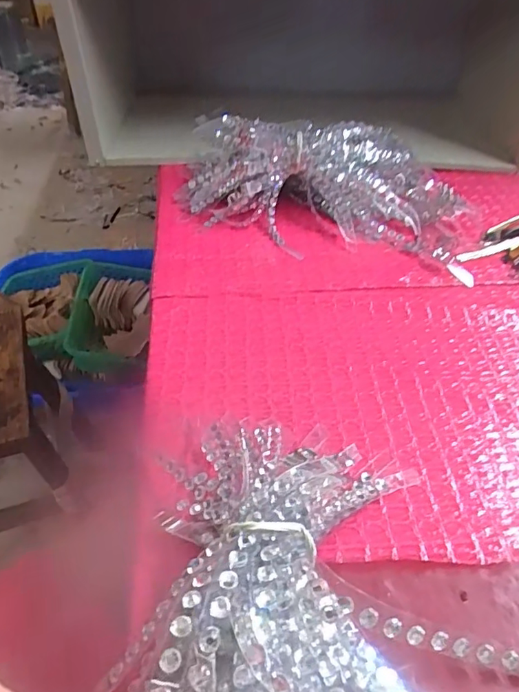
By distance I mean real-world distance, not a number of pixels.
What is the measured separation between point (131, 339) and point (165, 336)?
912mm

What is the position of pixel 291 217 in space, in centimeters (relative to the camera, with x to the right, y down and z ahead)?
(3.7, -14.8, 59.2)

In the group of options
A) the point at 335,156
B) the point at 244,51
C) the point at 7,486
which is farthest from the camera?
the point at 7,486

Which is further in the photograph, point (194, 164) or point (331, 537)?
point (194, 164)

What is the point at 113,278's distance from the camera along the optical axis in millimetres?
1453

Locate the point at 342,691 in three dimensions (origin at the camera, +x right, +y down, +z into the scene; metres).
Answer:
(0.034, 0.143, 0.213)

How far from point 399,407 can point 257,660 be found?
0.713ft

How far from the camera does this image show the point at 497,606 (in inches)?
10.27

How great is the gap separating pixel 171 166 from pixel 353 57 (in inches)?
16.40

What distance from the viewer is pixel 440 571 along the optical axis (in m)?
0.275

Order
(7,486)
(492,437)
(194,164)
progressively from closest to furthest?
1. (492,437)
2. (194,164)
3. (7,486)

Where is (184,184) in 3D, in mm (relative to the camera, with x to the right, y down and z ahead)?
(-88, -191, 609)

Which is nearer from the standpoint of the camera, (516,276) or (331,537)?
(331,537)

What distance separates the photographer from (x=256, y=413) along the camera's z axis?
1.232ft

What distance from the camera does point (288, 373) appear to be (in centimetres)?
40.8

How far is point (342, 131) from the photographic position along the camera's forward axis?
1.759 feet

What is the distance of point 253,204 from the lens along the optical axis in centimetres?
56.1

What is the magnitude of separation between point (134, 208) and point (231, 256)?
74.39 inches

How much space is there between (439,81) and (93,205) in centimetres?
171.1

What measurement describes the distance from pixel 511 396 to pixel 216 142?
1.369 feet

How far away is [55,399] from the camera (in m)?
1.113

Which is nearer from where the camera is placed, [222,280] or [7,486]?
[222,280]

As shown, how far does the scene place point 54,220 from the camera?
2.290 metres
